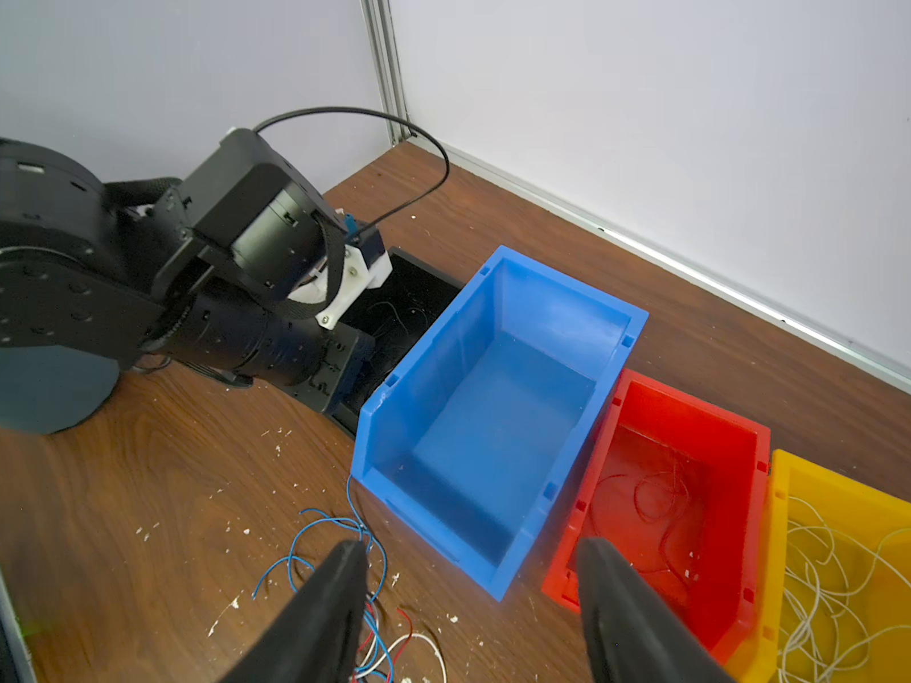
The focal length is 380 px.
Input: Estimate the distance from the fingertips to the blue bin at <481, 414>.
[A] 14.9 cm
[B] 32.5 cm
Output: B
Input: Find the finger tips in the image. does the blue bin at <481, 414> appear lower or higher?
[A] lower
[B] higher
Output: B
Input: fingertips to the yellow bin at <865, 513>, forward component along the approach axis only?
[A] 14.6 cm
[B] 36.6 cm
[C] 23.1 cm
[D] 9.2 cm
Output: A
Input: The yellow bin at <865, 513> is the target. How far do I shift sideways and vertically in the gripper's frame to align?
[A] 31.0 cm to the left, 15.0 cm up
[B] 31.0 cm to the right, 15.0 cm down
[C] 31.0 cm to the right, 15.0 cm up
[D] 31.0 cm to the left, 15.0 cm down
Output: B
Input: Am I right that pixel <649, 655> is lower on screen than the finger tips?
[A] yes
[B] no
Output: A
